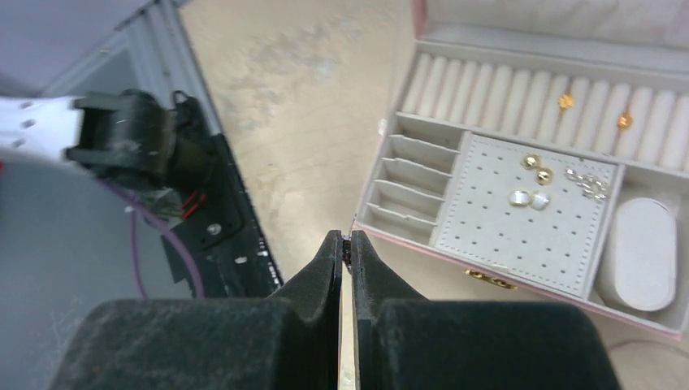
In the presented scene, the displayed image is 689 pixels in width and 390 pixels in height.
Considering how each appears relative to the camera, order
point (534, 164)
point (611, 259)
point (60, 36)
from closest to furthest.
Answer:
1. point (611, 259)
2. point (534, 164)
3. point (60, 36)

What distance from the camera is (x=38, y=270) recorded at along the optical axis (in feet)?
1.654

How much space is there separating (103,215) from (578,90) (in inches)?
22.38

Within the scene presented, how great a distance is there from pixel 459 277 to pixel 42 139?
38.5 cm

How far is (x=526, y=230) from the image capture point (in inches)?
9.95

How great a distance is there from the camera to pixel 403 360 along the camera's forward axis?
0.101 ft

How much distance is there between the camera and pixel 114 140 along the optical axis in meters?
0.305

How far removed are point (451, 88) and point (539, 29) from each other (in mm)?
75

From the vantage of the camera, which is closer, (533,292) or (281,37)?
(533,292)

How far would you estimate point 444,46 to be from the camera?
0.965ft

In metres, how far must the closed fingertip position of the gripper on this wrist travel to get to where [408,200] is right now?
0.152

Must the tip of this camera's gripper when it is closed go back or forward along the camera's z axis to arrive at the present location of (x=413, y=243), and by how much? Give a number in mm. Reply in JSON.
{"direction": "forward", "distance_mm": 118}

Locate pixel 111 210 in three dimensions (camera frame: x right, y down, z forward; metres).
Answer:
(-0.328, 0.013, 0.479)

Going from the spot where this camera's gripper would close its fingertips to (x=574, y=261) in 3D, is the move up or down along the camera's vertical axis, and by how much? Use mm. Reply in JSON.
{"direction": "down", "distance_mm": 26}

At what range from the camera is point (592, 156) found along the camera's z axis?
24.8 centimetres

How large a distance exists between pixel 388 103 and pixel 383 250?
0.160 metres

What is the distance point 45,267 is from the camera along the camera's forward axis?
50.0 cm

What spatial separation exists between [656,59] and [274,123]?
0.359 meters

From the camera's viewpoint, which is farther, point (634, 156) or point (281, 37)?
point (281, 37)

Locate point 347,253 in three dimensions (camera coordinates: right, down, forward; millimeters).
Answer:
(-1, 18, 117)

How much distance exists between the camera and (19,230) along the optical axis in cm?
53.0

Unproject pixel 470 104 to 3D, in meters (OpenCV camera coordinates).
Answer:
(0.098, -0.080, 0.291)

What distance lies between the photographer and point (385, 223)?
293 mm

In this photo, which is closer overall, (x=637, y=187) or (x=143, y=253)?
(x=637, y=187)

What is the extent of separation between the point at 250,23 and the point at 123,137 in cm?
25.2

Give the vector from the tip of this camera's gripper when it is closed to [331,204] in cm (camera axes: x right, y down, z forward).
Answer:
(-2.0, -1.1, 23.9)

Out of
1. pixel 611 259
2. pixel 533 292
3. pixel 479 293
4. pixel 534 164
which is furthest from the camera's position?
pixel 479 293
